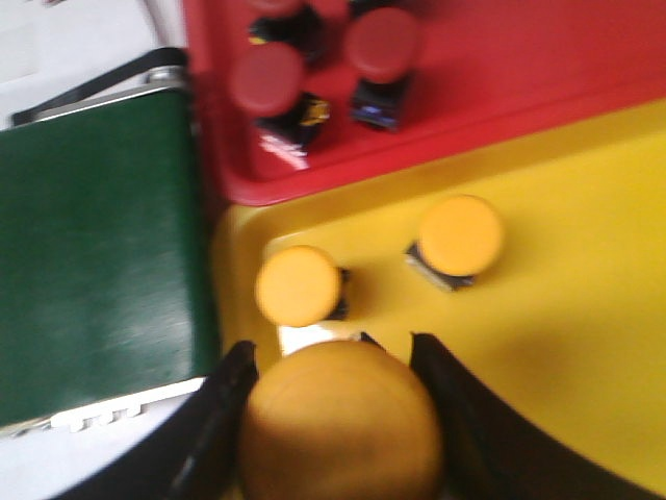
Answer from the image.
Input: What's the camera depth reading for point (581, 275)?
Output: 11.7 in
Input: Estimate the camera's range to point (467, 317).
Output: 11.7 in
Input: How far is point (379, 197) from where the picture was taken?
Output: 11.9 in
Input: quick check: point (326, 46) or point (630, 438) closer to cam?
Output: Point (630, 438)
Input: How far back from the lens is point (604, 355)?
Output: 11.3 in
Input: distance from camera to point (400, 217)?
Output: 12.3 in
